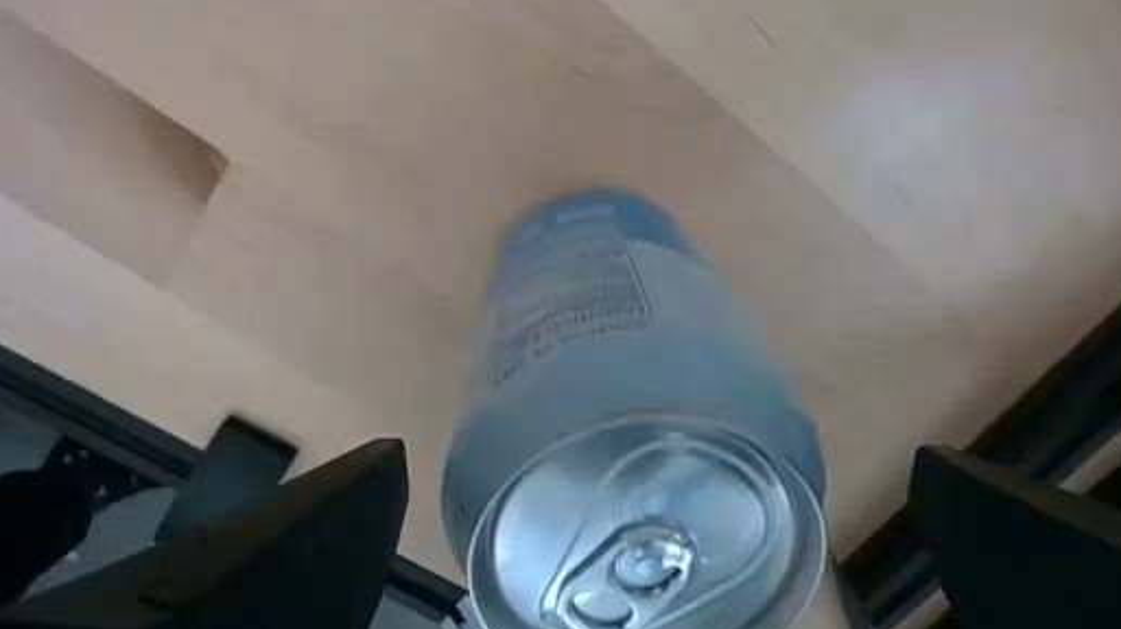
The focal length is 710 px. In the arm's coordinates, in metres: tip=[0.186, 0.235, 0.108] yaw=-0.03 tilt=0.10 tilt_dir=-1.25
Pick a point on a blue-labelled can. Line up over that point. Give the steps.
Blue-labelled can: at (636, 468)
Spot straight below the gripper: (661, 460)
Error right in the picture ≈ -0.004 m
Error up in the picture ≈ 0.004 m
Picture right, in the arm's axes = (cos(yaw), sin(yaw)) = (cos(-0.03), sin(-0.03)) = (1.000, -0.030)
Picture up, in the arm's axes = (-sin(yaw), cos(yaw)) = (0.030, 1.000)
Move = error right * picture right + error up * picture up = -0.004 * (1.000, -0.030) + 0.004 * (0.030, 1.000) = (-0.004, 0.004) m
Goal = tip + move = (0.186, 0.235) + (-0.004, 0.004) = (0.182, 0.239) m
Distance to move = sqrt((-0.004)^2 + 0.004^2) = 0.006 m
Lined up before moving (within 0.02 m)? 0.006 < 0.02, so yes
